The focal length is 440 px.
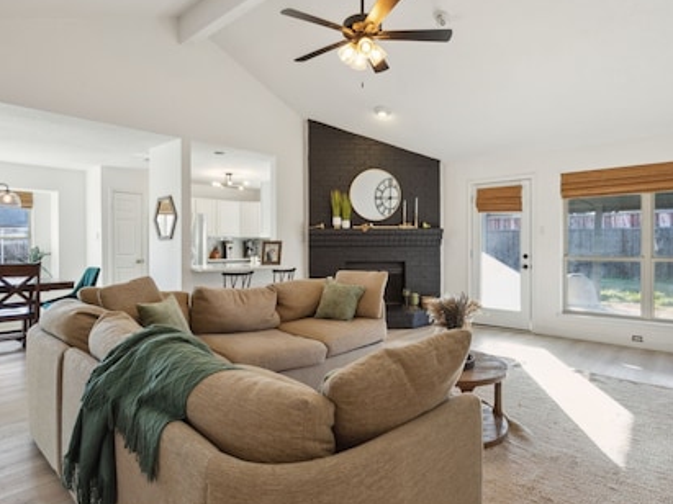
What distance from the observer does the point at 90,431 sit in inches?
56.5

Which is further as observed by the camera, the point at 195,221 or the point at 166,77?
the point at 195,221

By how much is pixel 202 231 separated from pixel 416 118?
3.81 m

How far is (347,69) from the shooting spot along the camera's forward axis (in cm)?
454

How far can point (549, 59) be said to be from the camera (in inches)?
146

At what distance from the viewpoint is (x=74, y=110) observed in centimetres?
389

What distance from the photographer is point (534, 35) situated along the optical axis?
11.3 feet

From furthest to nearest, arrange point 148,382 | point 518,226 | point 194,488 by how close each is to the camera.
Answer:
point 518,226
point 148,382
point 194,488

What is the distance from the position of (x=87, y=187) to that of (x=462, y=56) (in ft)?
19.1

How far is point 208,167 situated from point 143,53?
2244 millimetres

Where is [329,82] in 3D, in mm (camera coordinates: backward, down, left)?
(-4853, -1873, 70)

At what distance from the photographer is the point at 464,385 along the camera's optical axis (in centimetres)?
245

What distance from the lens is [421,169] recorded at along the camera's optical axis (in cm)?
633

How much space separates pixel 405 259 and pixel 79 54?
4378mm

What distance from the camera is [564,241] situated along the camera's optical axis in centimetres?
542

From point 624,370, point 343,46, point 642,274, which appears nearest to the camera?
point 343,46

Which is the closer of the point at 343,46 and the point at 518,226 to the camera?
the point at 343,46

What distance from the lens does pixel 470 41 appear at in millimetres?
3698

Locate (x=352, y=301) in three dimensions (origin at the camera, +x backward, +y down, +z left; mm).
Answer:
(-3881, 435, -145)

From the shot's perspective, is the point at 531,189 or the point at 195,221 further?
the point at 195,221

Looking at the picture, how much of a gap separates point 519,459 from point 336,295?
1958mm

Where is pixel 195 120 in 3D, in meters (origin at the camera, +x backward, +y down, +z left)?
(-4.74, -1.42, 1.51)

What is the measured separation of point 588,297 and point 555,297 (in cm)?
36
